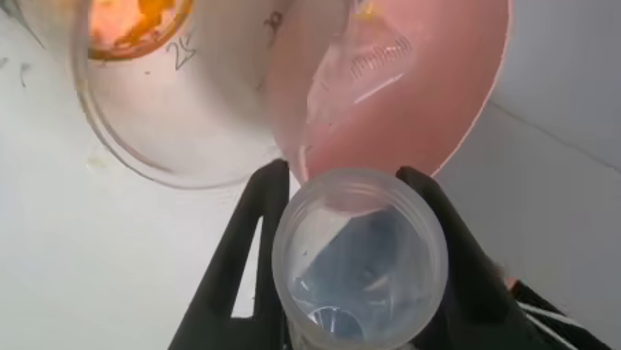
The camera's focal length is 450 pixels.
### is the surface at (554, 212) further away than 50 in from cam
no

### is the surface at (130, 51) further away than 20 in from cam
no

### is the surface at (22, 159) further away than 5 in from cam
yes

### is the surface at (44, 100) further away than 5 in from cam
yes

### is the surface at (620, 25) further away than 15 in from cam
no

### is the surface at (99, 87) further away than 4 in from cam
yes

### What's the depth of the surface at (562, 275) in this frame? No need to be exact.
around 22 in

